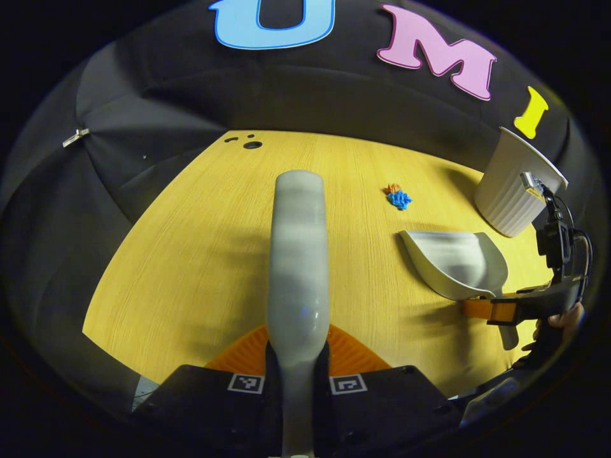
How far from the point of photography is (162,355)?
0.514 ft

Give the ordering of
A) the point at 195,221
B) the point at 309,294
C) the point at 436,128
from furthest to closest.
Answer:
the point at 436,128 > the point at 195,221 > the point at 309,294

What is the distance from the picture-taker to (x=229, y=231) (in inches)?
11.93

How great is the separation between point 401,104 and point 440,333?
25.06 inches

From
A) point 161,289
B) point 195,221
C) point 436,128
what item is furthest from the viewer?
point 436,128

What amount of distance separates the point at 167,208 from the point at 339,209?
12.99 inches

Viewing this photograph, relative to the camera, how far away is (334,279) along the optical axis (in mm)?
260

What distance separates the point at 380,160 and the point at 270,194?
0.338 metres

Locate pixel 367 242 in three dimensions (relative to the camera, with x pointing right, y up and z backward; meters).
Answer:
(0.097, -0.024, -0.307)

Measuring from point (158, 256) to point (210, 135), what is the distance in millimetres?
554

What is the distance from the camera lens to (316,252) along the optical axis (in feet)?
0.394

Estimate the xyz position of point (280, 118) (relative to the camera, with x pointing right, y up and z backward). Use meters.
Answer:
(-0.074, 0.398, -0.554)

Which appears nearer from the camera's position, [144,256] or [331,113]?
[144,256]

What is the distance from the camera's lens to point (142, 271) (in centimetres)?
23.5

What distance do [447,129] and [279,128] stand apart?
1.854 feet

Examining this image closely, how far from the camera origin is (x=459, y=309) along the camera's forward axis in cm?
22.2

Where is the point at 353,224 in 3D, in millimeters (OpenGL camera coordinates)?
(80, 8, -331)

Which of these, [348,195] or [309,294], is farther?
[348,195]

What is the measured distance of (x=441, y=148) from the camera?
21.41 inches

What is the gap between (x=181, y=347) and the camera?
0.563 feet

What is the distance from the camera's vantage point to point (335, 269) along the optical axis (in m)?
0.271

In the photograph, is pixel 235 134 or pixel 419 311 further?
pixel 235 134

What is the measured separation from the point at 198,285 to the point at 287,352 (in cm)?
19.6
